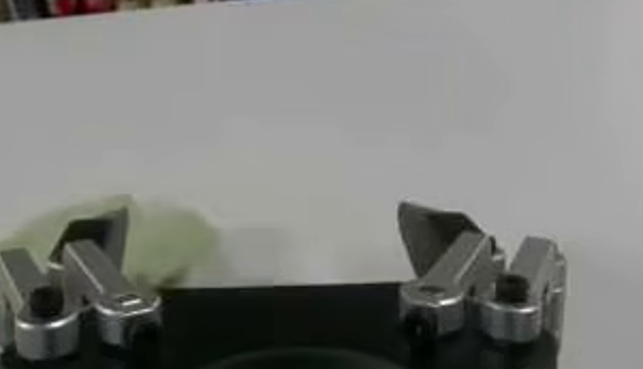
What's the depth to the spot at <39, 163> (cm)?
41.6

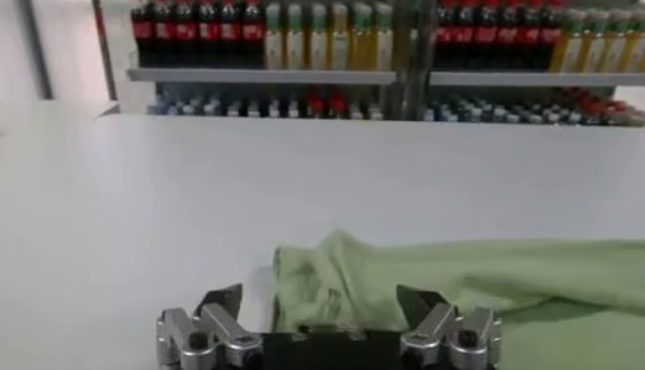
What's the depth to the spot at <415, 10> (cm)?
122.6

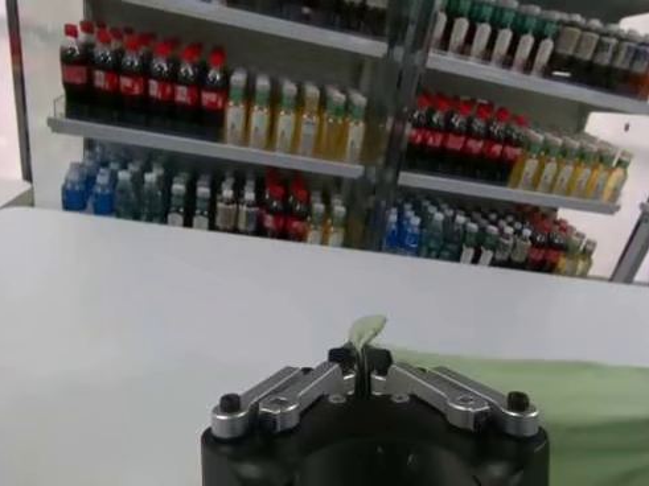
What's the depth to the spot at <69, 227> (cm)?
48.2

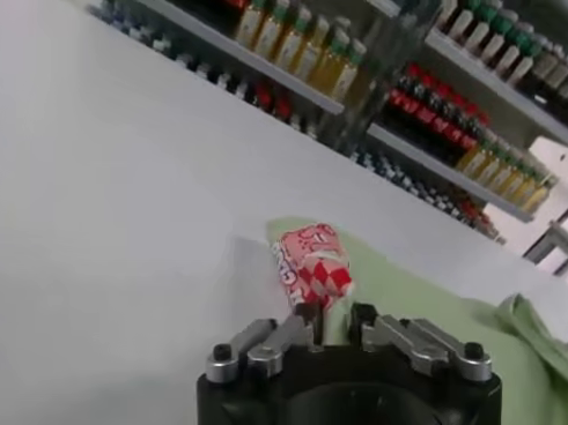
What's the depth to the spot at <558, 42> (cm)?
154.5

